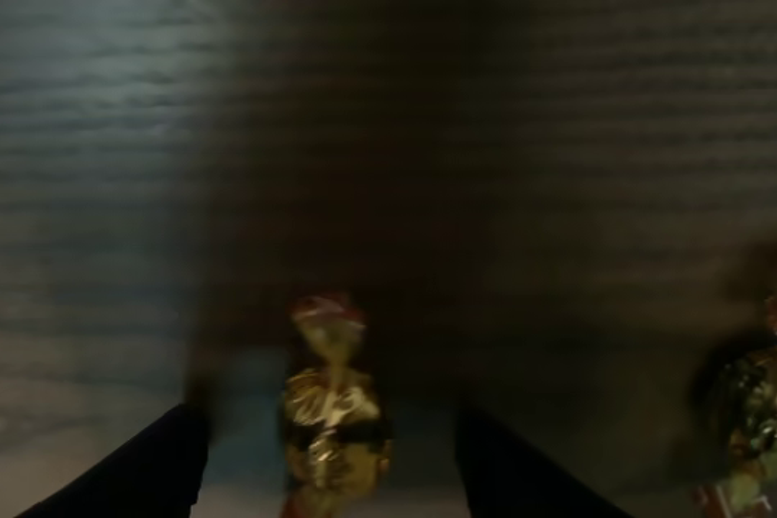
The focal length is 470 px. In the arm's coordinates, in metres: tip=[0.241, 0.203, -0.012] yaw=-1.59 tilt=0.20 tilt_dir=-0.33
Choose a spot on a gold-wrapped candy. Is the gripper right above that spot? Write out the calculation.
Gold-wrapped candy: at (335, 422)
Spot straight below the gripper: (342, 403)
Error right in the image ≈ -0.001 m
Error up in the image ≈ 0.008 m (as if seen from straight overhead; perspective puts the point's pixel below the landing spot)
Image right, in the arm's axes = (cos(yaw), sin(yaw)) = (cos(-1.59), sin(-1.59)) = (-0.019, -1.000)
Image up, in the arm's axes = (-sin(yaw), cos(yaw)) = (1.000, -0.019)
Move = error right × image right + error up × image up = -0.001 × (-0.019, -1.000) + 0.008 × (1.000, -0.019) = (0.008, 0.001) m
New position = tip + move = (0.241, 0.203) + (0.008, 0.001) = (0.249, 0.204) m
Length of the move = √(0.008² + 0.001²) = 0.008 m
Lined up (within 0.02 m)? 0.008 < 0.02, so yes
